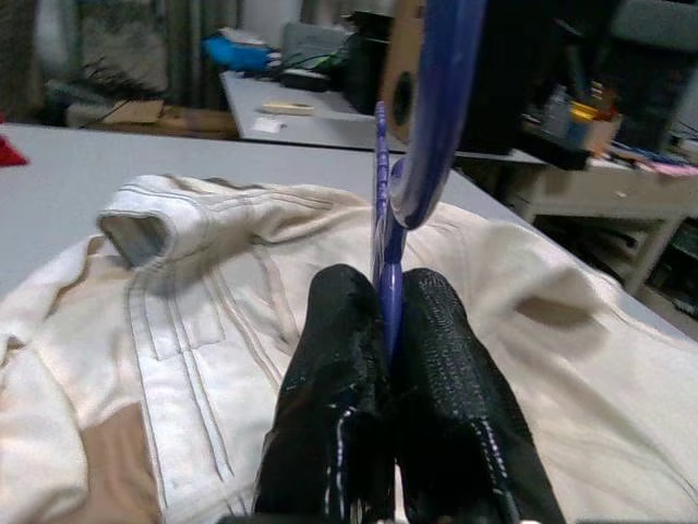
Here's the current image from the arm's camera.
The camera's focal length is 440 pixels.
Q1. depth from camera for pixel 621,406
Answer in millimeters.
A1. 304 mm

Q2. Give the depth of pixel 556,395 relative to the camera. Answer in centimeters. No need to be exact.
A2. 31 cm

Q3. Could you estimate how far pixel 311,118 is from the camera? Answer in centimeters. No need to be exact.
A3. 96 cm

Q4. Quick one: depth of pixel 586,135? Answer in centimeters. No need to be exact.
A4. 103 cm

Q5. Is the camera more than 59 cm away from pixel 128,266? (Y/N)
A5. N

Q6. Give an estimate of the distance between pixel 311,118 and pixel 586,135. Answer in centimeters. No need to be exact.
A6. 64 cm

